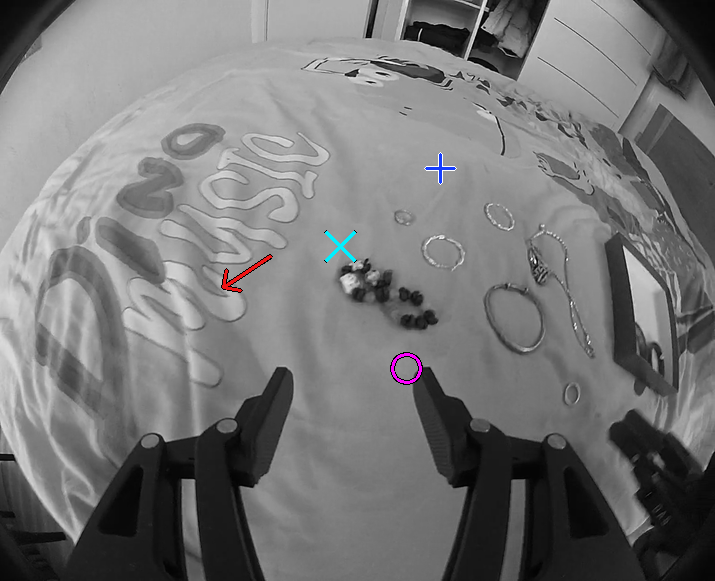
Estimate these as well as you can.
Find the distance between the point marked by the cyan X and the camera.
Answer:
8.7 inches.
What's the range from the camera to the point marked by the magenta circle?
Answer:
7.1 inches.
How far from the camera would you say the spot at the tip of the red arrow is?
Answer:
7.1 inches.
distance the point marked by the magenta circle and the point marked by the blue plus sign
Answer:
9.5 inches.
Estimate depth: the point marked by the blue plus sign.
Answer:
11.4 inches.
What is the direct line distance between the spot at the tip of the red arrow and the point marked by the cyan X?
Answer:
3.9 inches.
